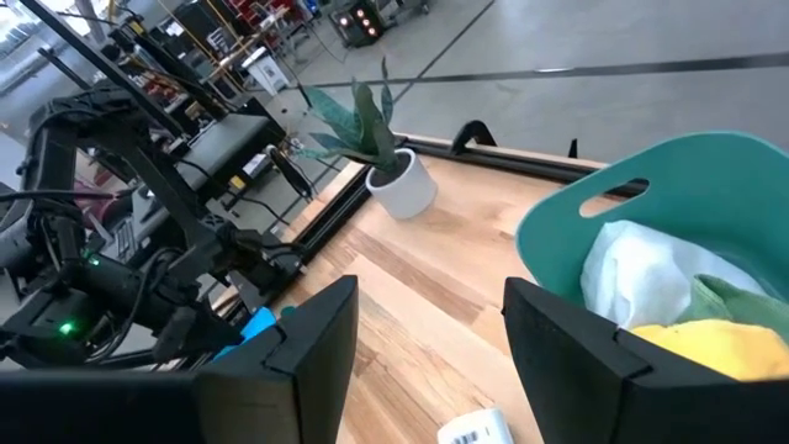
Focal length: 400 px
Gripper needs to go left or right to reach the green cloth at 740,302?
right
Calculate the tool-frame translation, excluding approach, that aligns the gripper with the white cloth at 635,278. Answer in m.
The gripper should go 0.175m right and 0.091m down.
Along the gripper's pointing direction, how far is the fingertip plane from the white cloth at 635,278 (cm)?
17.9cm ahead.
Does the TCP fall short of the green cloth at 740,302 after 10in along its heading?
no
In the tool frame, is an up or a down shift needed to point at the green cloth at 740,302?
The gripper should go down.
